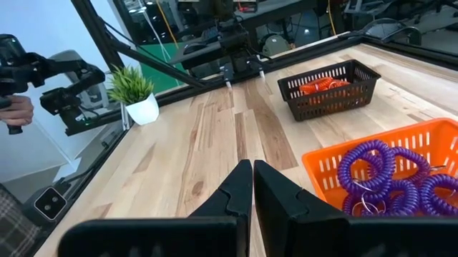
Query: If the image were rotated 180 degrees, which side would the orange basket near (429,139) be on, left or right?
Result: left
Query: If you push the black basket near (336,96) toward the centre of the photo, on which side of it are you, left or right?
Result: right
